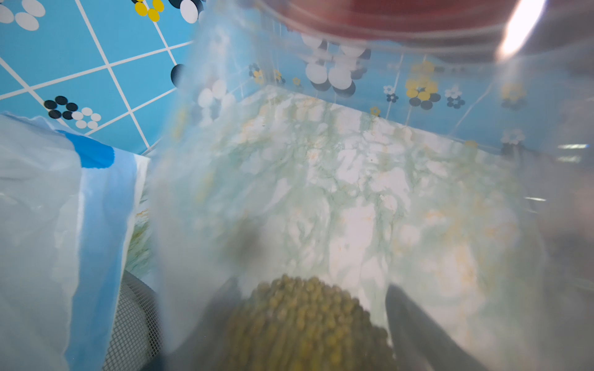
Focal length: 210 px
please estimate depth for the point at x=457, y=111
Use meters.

0.427

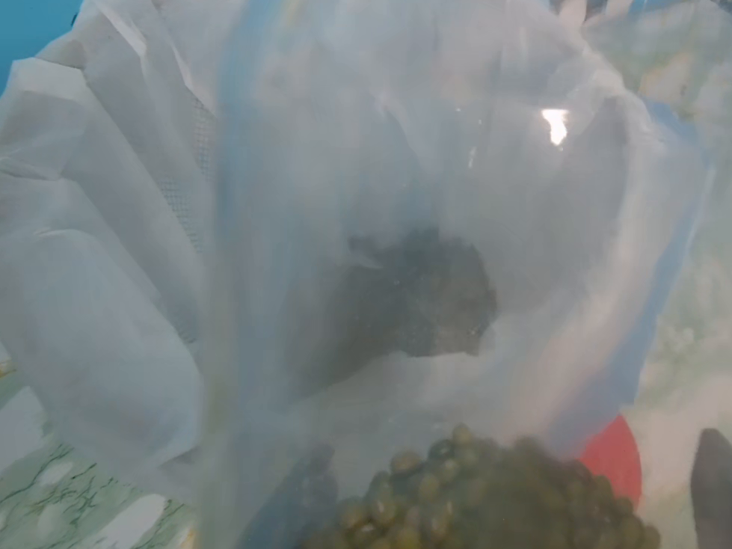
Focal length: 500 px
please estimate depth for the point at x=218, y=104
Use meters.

0.262

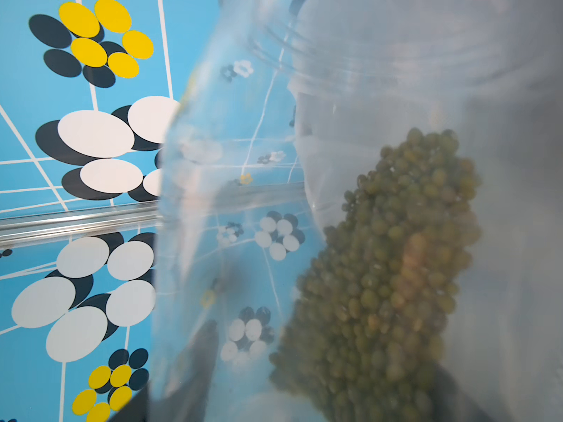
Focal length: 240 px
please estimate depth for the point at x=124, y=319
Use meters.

0.449

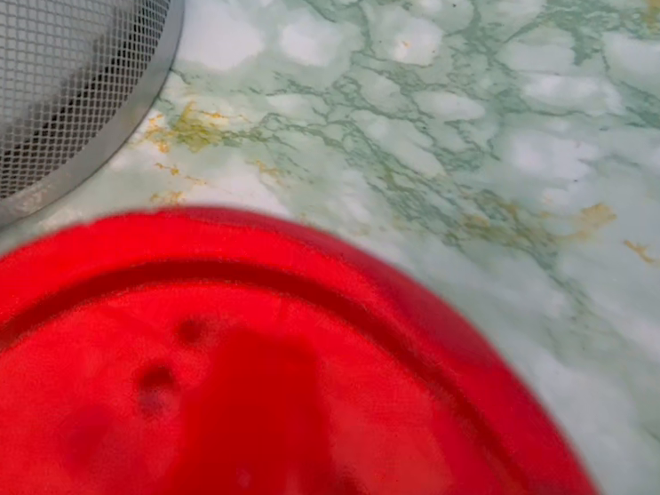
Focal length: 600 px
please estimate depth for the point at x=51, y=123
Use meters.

0.198

